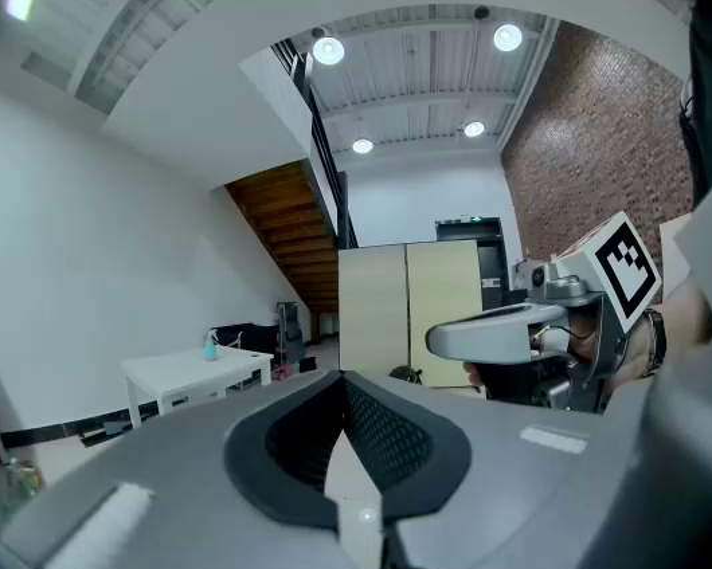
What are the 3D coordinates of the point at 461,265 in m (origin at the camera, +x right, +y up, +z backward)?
(1.243, 0.217, -2.248)

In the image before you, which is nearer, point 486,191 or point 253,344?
point 253,344

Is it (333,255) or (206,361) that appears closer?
(206,361)

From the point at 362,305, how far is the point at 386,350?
63.7 cm

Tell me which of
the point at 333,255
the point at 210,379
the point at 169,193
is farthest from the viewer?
the point at 333,255

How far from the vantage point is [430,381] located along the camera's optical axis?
2.273 metres

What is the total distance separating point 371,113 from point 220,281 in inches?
210.33

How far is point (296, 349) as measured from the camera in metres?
3.435

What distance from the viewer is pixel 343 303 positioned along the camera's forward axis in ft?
8.569

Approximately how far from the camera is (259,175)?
2.146 meters

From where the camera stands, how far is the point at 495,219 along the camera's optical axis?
481.7 cm

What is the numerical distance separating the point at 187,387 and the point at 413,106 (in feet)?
20.976

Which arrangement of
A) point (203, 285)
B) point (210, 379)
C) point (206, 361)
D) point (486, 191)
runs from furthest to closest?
point (486, 191)
point (203, 285)
point (206, 361)
point (210, 379)

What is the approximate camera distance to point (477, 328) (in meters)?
0.133

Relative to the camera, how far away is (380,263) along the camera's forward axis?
2491 millimetres

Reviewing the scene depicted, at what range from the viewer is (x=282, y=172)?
2118 millimetres

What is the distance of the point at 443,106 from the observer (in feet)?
12.789

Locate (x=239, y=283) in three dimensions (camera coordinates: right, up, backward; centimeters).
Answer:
(-161.9, -0.6, -257.0)

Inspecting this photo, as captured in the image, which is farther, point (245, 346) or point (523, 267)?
point (523, 267)

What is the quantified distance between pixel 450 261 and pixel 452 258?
0.036 metres

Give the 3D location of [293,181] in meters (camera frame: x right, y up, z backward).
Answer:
(-0.755, 1.257, -2.218)

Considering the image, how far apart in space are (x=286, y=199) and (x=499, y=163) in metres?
6.233

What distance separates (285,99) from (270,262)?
8.285 feet
